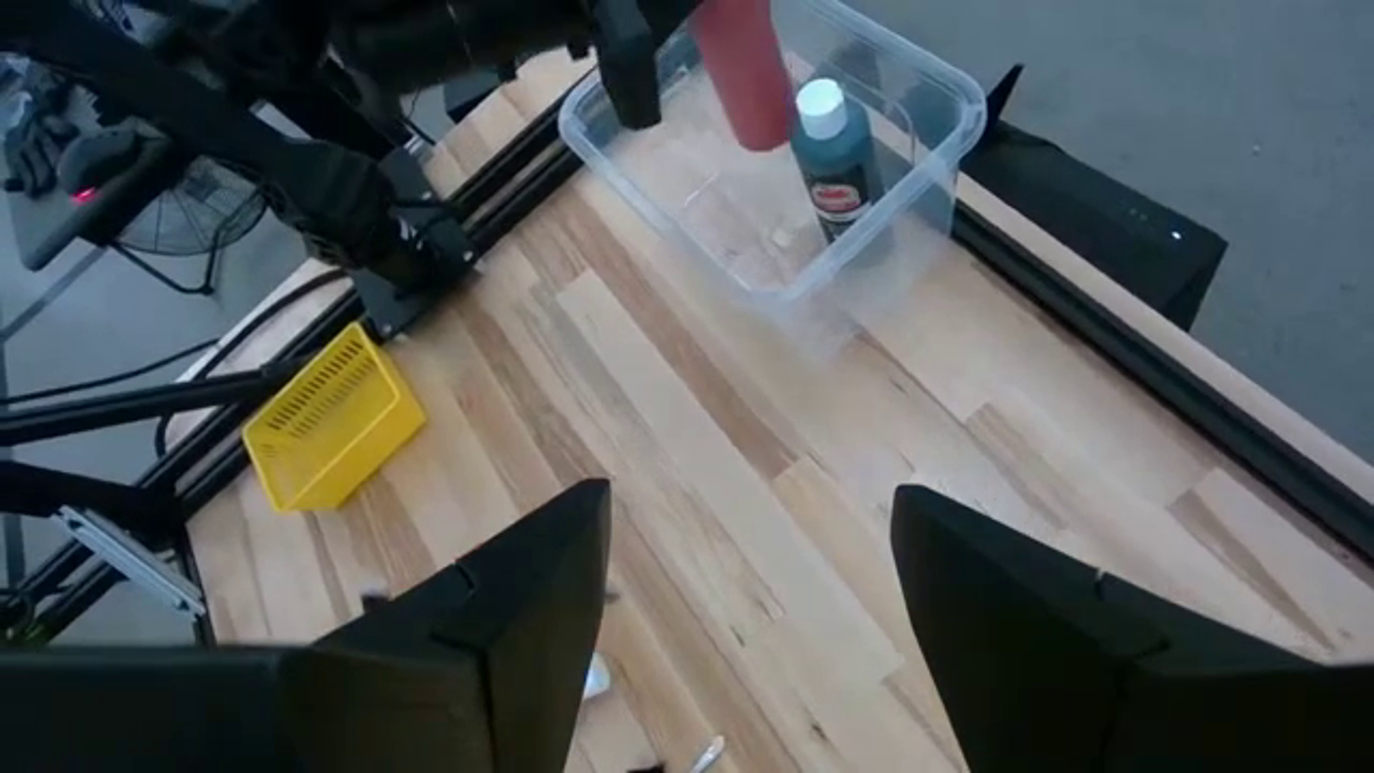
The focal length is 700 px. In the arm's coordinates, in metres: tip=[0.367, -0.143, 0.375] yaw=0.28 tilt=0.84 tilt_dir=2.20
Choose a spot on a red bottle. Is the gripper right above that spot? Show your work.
Red bottle: pixel (765, 117)
Spot straight below the gripper: (922, 650)
Error right in the picture ≈ -0.051 m
Error up in the picture ≈ 0.333 m
Picture right, in the arm's axes = (cos(yaw), sin(yaw)) = (cos(0.28), sin(0.28)) = (0.961, 0.276)
Picture up, in the arm's axes = (-sin(yaw), cos(yaw)) = (-0.276, 0.961)
Move = error right × picture right + error up × picture up = -0.051 × (0.961, 0.276) + 0.333 × (-0.276, 0.961) = (-0.141, 0.306) m
Goal = tip + move = (0.367, -0.143) + (-0.141, 0.306) = (0.226, 0.163) m
Length of the move = √((-0.141)² + 0.306²) = 0.337 m
Lined up (within 0.02 m)? 0.337 ≥ 0.02, so no
